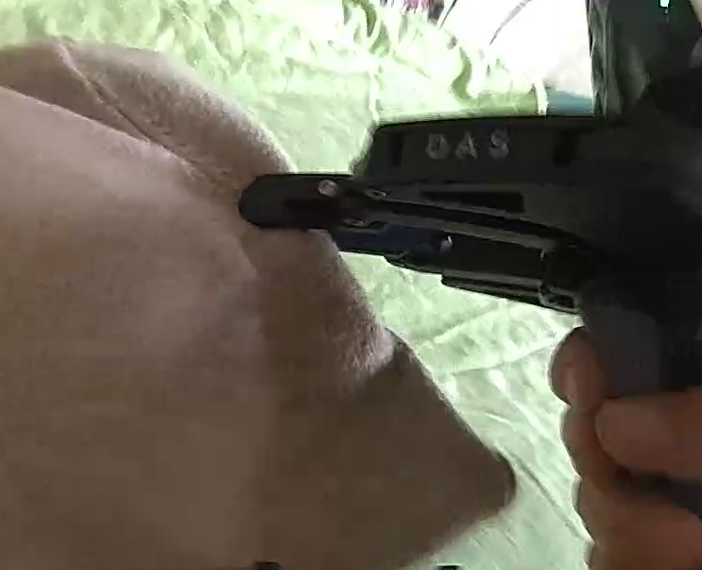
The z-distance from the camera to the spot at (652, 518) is 11.6 centimeters.
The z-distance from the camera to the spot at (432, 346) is 26.5 centimeters.
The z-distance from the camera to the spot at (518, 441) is 24.1 centimeters.
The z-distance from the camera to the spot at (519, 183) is 11.9 centimeters.
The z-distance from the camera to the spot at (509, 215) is 13.3 centimeters.
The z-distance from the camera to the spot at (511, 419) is 25.2 centimeters.
